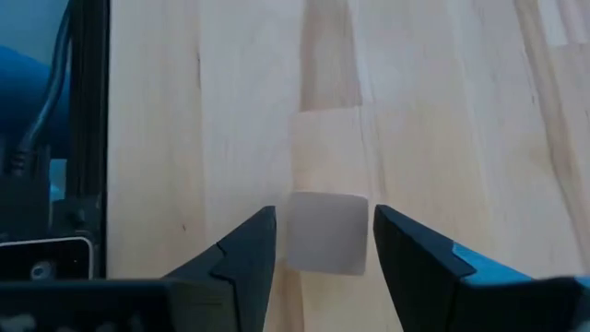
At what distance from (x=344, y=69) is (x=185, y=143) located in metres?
0.09

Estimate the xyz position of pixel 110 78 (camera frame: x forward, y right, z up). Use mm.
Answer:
(153, -98, 46)

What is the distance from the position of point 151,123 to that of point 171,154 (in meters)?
0.02

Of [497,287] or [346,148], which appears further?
[346,148]

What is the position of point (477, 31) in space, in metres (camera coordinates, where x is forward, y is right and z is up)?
(0.146, 0.087, 0.067)

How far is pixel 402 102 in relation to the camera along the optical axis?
5.57 inches

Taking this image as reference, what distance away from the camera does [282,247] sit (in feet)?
0.44

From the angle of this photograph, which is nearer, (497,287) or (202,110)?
(497,287)

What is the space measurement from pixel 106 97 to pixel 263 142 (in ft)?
0.28

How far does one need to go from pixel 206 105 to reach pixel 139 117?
0.114ft

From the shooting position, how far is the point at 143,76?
152 mm

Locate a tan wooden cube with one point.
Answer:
(324,231)

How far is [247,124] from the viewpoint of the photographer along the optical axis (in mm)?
145

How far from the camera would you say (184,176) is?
0.468 ft

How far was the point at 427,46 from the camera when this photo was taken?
14.6cm

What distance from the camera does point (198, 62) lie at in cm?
15.2

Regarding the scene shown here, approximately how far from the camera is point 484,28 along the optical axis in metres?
0.15

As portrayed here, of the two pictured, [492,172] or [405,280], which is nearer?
[405,280]
